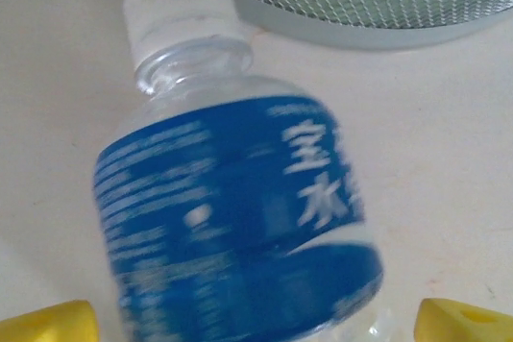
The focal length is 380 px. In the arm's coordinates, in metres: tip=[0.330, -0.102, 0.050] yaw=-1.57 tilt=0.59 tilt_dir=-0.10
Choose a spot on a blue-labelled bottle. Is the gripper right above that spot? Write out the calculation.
Blue-labelled bottle: at (231, 238)
Spot straight below the gripper: (255, 319)
Gap right in the picture ≈ -0.006 m
Gap up in the picture ≈ 0.020 m
Picture right, in the arm's axes = (cos(yaw), sin(yaw)) = (cos(-1.57), sin(-1.57)) = (0.001, -1.000)
Picture up, in the arm's axes = (-sin(yaw), cos(yaw)) = (1.000, 0.001)
Move = gap right × picture right + gap up × picture up = -0.006 × (0.001, -1.000) + 0.020 × (1.000, 0.001) = (0.020, 0.006) m
Target = tip + move = (0.330, -0.102) + (0.020, 0.006) = (0.350, -0.096) m
Distance to move = √(0.020² + 0.006²) = 0.021 m
Lined up (within 0.02 m)? 0.021 ≥ 0.02, so no
